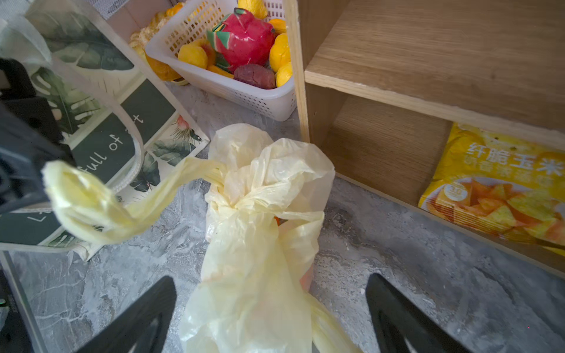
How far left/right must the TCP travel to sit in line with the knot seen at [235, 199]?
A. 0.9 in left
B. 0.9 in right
A
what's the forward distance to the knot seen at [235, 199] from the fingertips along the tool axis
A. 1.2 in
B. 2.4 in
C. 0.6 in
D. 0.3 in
B
